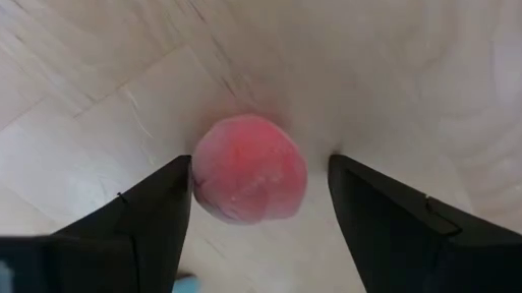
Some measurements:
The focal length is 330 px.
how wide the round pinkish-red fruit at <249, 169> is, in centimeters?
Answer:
approximately 3.4 centimeters
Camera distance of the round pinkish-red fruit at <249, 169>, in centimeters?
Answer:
approximately 9.2 centimeters
